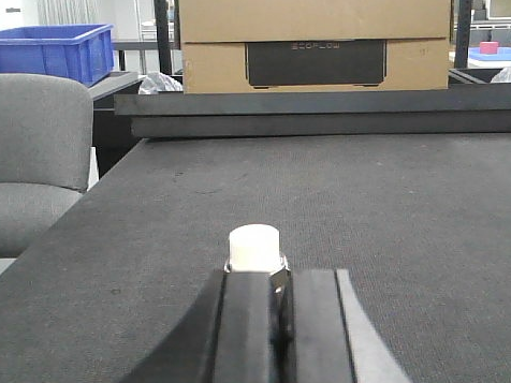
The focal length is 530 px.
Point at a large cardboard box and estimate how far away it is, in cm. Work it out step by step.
Location: (311, 24)
Edge pixels: (180, 29), (448, 23)
Apparent size = √((448 − 180)² + (29 − 23)²) = 268 px
True size ≈ 44.6 cm
Distance from the camera = focal length × true size ÷ apparent size = 530 × 44.6 ÷ 268 = 88.2 cm
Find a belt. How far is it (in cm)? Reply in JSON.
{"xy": [454, 244], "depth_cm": 52.6}
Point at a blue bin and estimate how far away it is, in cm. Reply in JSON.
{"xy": [46, 48], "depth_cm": 136.4}
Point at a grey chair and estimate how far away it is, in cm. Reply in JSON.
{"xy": [18, 150], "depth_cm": 110.6}
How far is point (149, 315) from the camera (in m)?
0.42
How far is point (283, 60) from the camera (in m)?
0.89
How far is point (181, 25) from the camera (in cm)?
87.5
